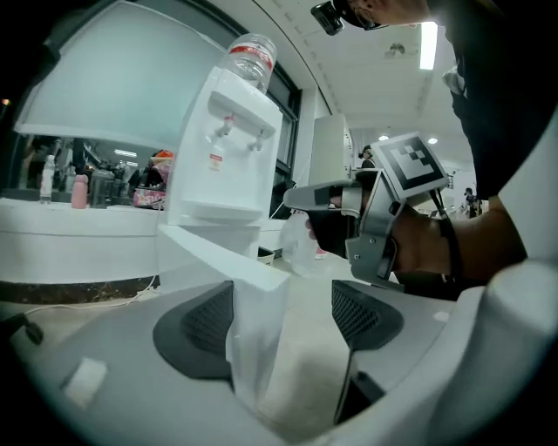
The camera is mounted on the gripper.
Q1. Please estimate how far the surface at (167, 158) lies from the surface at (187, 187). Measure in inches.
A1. around 22in

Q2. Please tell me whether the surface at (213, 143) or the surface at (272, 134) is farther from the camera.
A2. the surface at (272, 134)

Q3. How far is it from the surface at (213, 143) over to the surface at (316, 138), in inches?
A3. around 63in

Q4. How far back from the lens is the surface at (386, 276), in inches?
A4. around 4in

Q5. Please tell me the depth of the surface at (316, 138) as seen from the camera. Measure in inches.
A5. around 59in

